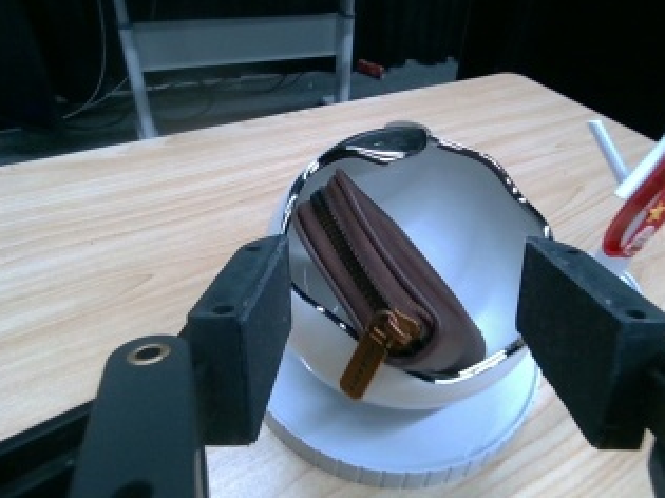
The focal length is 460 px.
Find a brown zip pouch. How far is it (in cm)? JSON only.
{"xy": [419, 332], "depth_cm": 14.0}
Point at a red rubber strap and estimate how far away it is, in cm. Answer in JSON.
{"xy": [644, 212], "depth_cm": 21.6}
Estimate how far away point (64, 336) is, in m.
0.253
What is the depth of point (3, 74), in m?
1.258
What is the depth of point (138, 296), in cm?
28.0
